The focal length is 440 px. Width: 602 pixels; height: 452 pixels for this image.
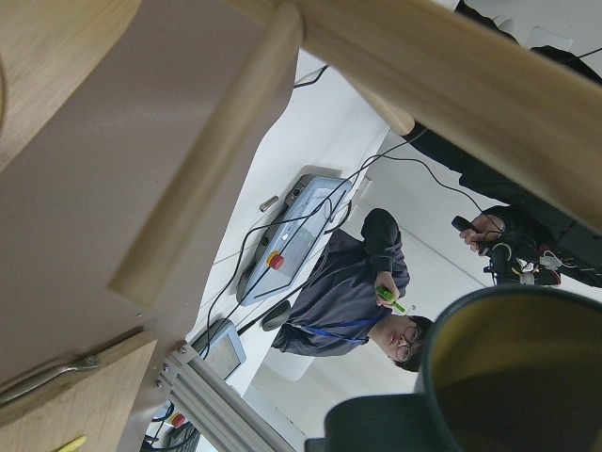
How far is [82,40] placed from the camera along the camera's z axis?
19.6 cm

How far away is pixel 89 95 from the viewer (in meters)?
0.23

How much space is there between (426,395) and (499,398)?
0.06 m

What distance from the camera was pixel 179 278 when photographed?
16.56 inches

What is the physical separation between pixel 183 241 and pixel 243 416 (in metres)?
0.44

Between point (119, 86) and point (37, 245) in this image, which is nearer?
point (119, 86)

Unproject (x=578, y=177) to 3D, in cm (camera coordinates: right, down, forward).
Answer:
(5.5, -1.0, 8.7)

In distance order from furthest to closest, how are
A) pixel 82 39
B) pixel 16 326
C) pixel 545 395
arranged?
1. pixel 16 326
2. pixel 82 39
3. pixel 545 395

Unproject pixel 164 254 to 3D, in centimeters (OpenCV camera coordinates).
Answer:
(-2.6, 0.5, 8.3)

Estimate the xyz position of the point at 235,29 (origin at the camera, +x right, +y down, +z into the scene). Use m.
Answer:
(-0.042, -0.127, 0.280)

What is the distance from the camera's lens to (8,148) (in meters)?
0.20

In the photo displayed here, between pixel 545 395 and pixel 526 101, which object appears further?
pixel 545 395

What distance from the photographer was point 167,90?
26.7 centimetres

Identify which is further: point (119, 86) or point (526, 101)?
point (119, 86)

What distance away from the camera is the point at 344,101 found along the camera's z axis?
0.74 metres

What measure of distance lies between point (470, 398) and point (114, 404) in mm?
396

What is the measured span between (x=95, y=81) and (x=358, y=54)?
0.17 m

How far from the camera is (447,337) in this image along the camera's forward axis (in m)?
0.14

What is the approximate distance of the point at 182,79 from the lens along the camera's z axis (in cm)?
27.0

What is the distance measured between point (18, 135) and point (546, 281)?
3.085 ft

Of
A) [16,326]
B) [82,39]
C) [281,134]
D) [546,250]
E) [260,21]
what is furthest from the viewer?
[546,250]

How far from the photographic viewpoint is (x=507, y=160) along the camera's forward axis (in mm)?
95

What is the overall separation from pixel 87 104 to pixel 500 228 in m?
1.06
